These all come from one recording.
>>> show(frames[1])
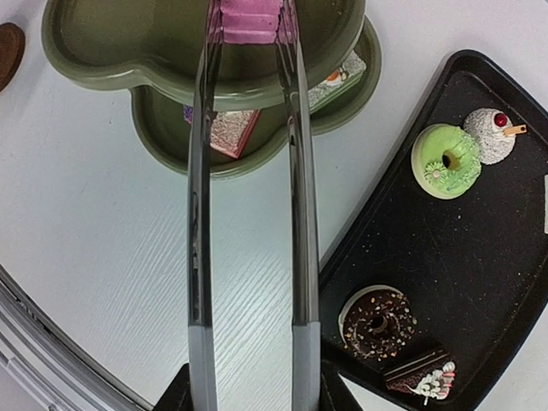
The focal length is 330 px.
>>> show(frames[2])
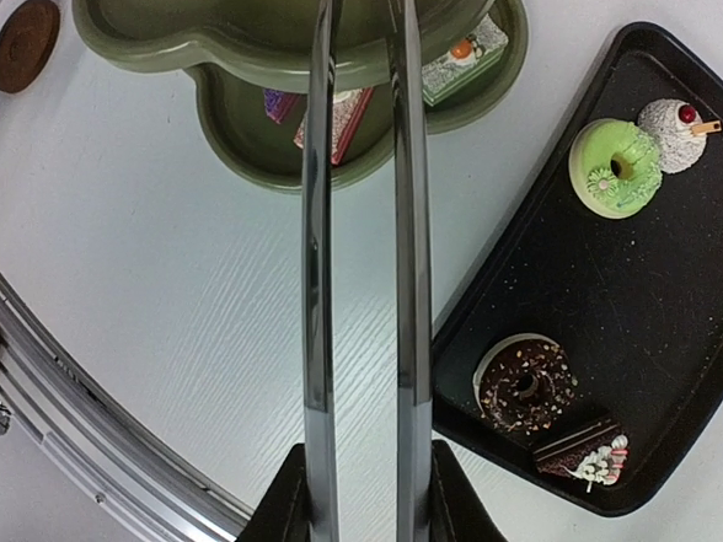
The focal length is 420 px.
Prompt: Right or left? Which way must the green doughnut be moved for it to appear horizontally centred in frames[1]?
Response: left

